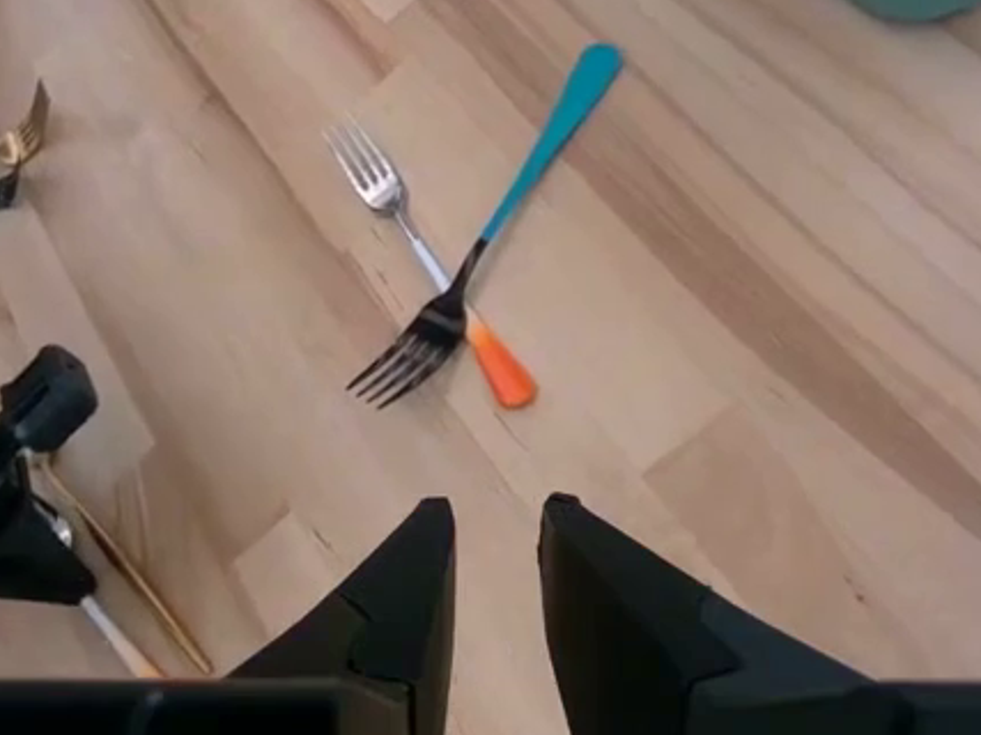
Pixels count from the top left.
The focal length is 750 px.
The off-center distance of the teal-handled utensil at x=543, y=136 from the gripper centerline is 4.1 centimeters to the right.
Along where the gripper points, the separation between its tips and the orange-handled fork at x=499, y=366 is 22.0 centimeters.
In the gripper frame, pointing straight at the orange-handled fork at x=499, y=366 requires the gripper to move down.
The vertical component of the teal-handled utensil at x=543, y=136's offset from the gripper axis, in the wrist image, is 4.7 centimeters up.
